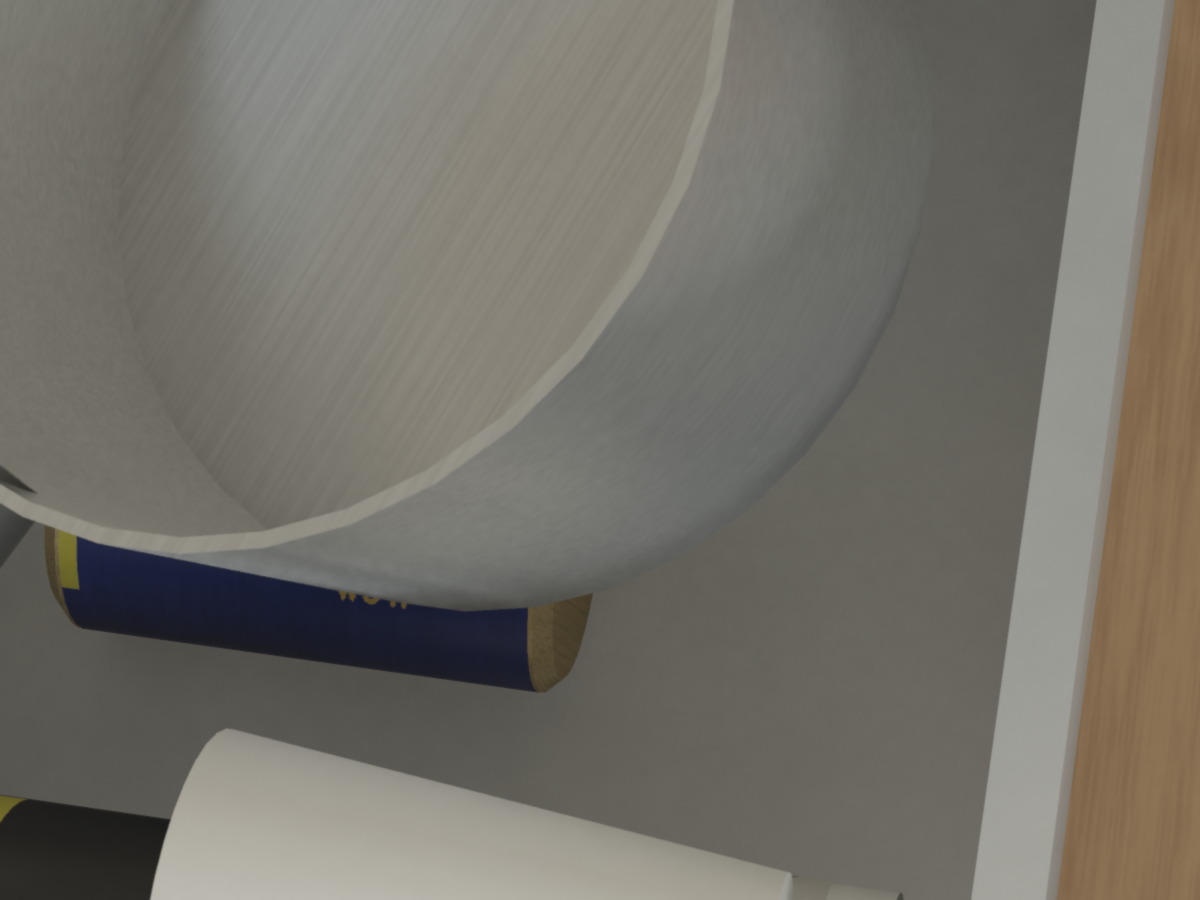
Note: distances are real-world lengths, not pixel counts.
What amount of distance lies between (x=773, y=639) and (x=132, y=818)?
0.176 metres

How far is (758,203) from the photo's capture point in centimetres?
59.9

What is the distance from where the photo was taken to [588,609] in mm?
813

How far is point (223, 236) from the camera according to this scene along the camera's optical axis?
2.423 feet

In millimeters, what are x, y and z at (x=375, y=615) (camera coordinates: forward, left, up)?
(769, 52, -38)

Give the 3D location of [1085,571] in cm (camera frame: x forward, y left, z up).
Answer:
(63.5, -9.2, -2.3)

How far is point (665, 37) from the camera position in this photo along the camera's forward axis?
0.702 m

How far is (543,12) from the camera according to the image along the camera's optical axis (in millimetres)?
715

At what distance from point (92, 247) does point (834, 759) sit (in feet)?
0.705

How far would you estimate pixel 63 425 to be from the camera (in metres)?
0.685

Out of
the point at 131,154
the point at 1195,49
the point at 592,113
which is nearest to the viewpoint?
the point at 592,113

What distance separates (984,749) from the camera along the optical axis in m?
0.797

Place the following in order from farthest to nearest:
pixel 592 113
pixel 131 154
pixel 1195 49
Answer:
pixel 1195 49 → pixel 131 154 → pixel 592 113

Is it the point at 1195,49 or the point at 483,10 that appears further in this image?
the point at 1195,49

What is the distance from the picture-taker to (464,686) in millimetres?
817

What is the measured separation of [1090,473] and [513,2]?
169 millimetres

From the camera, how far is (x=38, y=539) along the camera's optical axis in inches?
33.15

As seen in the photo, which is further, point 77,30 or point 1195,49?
point 1195,49

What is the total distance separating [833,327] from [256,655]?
0.752ft

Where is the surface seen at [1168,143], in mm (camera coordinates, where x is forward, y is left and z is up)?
(846, -144, 78)

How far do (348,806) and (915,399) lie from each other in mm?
253

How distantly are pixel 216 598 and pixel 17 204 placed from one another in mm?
112
